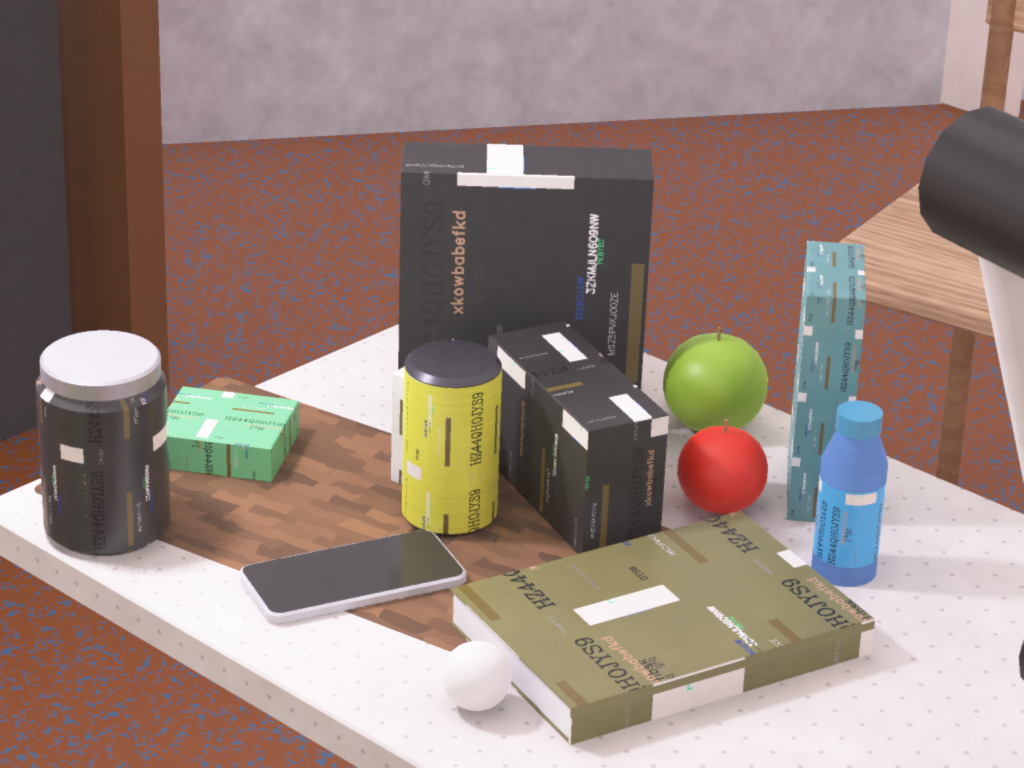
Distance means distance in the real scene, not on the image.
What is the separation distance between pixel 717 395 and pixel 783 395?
164.9cm

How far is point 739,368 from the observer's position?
1974mm

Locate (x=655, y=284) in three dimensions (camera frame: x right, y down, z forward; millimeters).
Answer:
(205, -142, 3898)

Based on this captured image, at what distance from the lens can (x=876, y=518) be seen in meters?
1.809

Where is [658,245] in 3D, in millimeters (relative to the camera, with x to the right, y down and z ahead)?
(216, -204, 4019)

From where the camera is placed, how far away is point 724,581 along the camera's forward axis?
1776 millimetres

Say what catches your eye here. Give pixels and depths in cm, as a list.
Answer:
- can [451, 437]: 182.6 cm

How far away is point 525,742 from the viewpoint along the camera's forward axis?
1.653 meters

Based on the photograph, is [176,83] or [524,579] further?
[176,83]

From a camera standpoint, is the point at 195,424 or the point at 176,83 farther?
the point at 176,83

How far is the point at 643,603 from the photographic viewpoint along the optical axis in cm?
174.9

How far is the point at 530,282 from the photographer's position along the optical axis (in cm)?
195.2

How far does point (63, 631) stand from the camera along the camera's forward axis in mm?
3040

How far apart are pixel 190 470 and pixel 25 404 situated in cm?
154.4

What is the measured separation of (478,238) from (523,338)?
3.16 inches

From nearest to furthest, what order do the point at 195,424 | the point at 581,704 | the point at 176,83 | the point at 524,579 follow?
the point at 581,704 < the point at 524,579 < the point at 195,424 < the point at 176,83

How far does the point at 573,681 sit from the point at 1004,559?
365 mm

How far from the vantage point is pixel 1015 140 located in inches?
49.57
